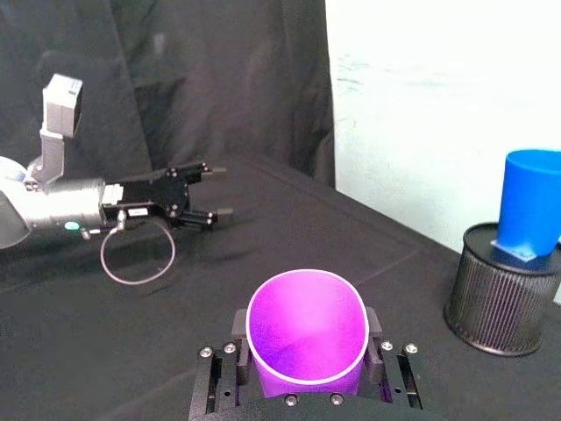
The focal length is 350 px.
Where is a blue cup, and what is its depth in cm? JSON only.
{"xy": [533, 203], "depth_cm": 27.8}
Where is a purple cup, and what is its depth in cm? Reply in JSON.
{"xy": [306, 331], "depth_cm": 16.9}
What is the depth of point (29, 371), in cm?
34.0
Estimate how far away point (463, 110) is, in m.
0.68
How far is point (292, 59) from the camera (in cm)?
88.2
